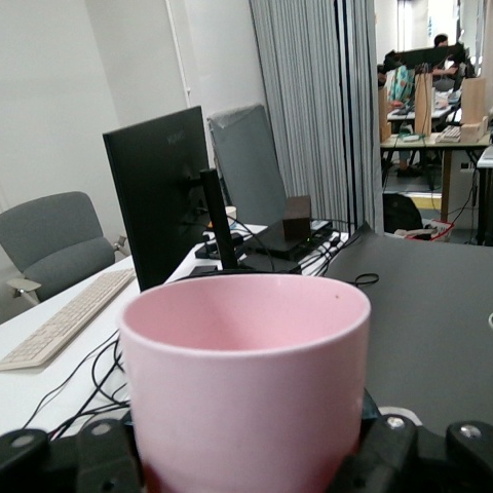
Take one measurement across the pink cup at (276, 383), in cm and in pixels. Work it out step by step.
Physical size ≈ 5.6 cm
Endpoints: (128, 383), (364, 383)
Apparent size = 364 - 128 = 236 px
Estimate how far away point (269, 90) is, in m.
2.477
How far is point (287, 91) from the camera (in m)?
2.415
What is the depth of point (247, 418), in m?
0.080
